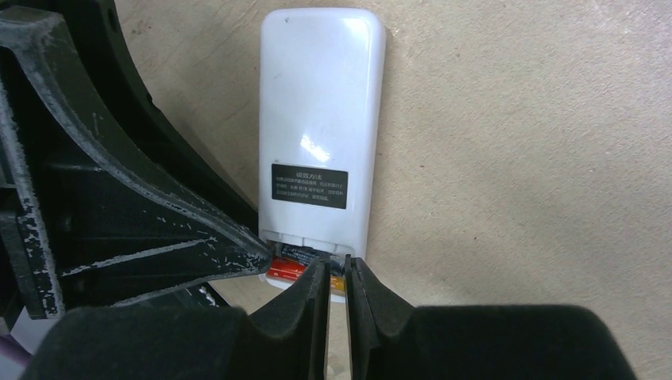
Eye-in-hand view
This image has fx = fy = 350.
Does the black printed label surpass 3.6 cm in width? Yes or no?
no
